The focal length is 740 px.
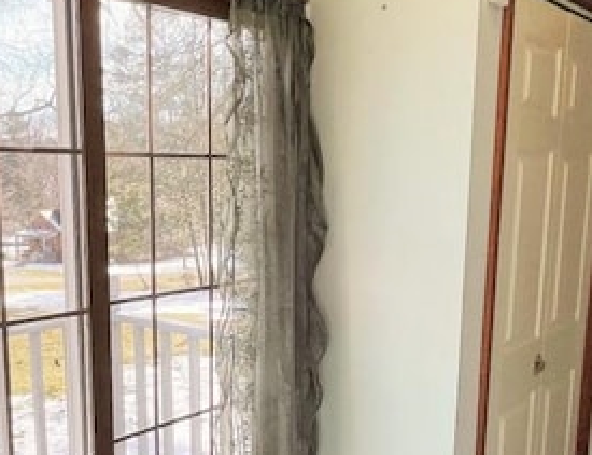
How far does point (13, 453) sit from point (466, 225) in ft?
4.13

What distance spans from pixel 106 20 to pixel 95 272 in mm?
597

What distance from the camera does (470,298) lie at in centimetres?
202

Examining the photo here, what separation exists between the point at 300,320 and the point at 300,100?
2.06ft

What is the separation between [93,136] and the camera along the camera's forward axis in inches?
67.8

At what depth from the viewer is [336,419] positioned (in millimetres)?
2249

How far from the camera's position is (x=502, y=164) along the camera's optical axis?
2.11 m

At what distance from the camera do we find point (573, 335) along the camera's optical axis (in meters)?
2.78

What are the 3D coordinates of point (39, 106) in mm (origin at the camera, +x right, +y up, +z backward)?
(-563, 258, -1644)

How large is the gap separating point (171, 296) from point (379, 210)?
0.64m

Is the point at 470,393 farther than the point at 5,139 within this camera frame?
Yes

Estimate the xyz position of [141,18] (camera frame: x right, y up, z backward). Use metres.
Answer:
(-0.39, 0.51, -1.89)

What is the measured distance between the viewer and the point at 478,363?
210 cm

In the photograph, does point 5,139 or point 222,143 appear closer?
point 5,139

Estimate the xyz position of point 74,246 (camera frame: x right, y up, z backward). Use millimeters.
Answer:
(-521, -49, -1719)

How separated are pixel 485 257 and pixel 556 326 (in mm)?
725

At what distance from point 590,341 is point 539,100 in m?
1.13

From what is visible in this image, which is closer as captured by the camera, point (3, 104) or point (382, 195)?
point (3, 104)

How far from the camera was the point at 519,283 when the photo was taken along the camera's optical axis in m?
2.31

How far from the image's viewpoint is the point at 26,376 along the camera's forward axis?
5.41ft

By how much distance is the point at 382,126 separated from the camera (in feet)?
6.93
